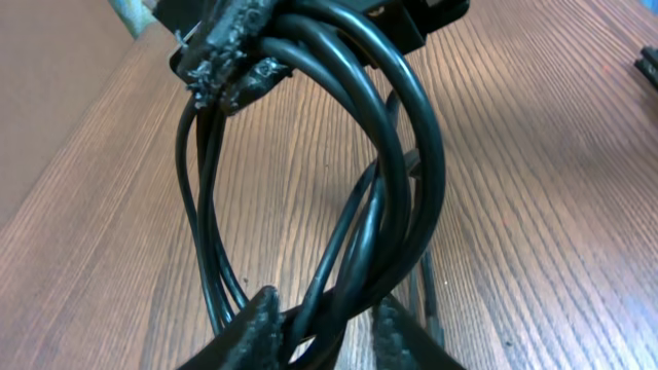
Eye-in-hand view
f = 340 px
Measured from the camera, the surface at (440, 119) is 36.0 centimetres away.
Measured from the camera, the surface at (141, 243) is 35.1 centimetres away.
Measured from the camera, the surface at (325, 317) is 9.2 centimetres away.
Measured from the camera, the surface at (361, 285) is 9.1 centimetres away.
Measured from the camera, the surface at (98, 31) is 60.1 centimetres away.
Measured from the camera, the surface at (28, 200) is 43.8 centimetres away.
